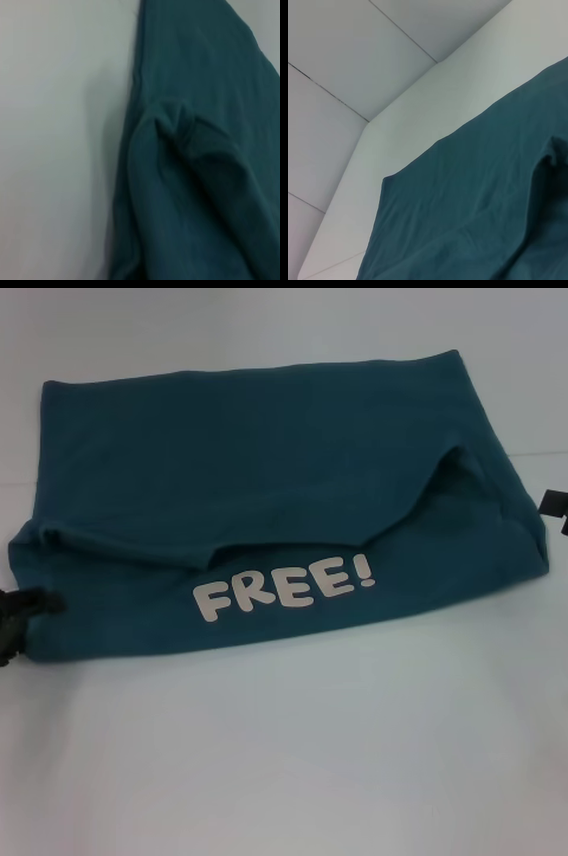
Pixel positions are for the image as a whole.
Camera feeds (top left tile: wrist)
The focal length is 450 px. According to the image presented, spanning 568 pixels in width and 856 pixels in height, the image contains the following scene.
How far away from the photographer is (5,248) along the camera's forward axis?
16.9 centimetres

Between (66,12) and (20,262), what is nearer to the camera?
(20,262)

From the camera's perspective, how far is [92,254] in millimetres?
204

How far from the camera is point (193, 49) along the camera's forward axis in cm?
38.8

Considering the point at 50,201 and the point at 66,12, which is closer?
the point at 50,201

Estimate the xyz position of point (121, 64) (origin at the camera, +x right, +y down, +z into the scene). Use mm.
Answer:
(-12, -48, 285)

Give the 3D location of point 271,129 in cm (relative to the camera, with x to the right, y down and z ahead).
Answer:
(13.8, -1.1, 47.8)

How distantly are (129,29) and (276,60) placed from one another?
35.8cm

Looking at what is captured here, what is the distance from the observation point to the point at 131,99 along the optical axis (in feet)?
0.912

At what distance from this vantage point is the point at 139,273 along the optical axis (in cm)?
22.2

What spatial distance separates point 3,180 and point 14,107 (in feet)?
0.120

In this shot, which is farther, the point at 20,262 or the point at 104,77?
the point at 104,77

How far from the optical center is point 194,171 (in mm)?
290

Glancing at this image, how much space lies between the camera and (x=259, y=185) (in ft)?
1.291

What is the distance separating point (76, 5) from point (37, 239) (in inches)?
5.84

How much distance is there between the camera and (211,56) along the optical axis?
0.412 meters

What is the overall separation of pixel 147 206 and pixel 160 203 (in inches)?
0.59
